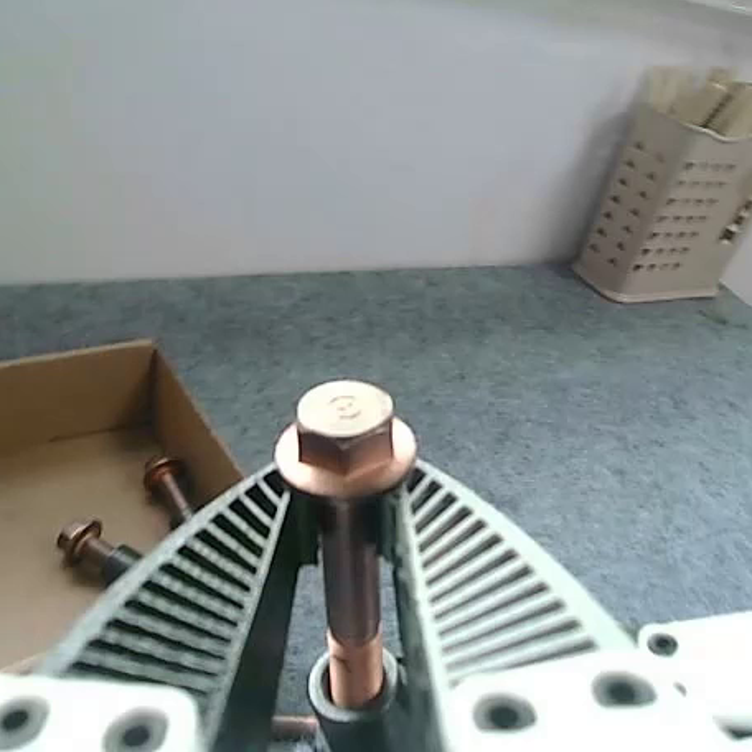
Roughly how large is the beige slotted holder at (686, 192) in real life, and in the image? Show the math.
Actual span: about 15.4 cm
Opposite edges: (647, 301), (715, 134)
Apparent span = sqrt((715 - 647)^2 + (301 - 134)^2) = 180 px
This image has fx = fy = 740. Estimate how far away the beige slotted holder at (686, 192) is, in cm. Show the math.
Distance from the camera = focal length * actual span / apparent span = 740 * 15.4 / 180 = 63.3 cm
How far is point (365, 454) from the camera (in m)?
0.12
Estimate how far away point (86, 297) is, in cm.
47.0
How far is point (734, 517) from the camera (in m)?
0.45
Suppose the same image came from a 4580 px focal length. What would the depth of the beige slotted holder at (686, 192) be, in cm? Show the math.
Distance from the camera = focal length * actual span / apparent span = 4580 * 15.4 / 180 = 391.8 cm
